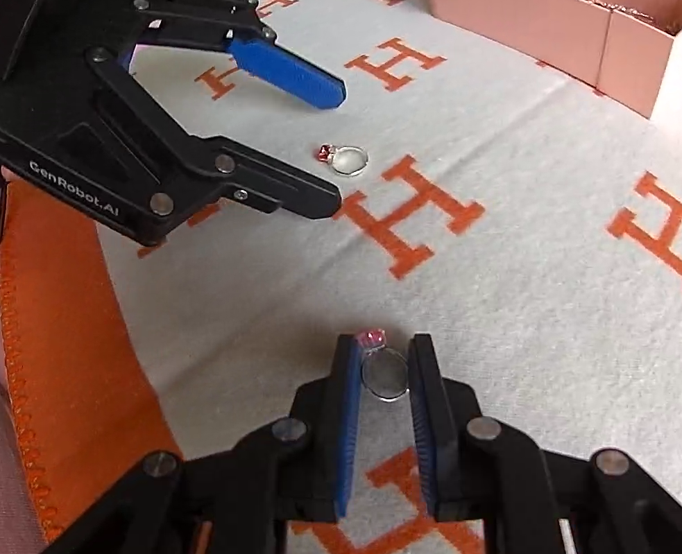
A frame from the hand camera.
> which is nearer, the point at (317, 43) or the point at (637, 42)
The closer one is the point at (637, 42).
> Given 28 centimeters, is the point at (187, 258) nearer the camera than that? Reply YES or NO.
YES
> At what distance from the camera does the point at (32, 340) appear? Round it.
17 centimeters.
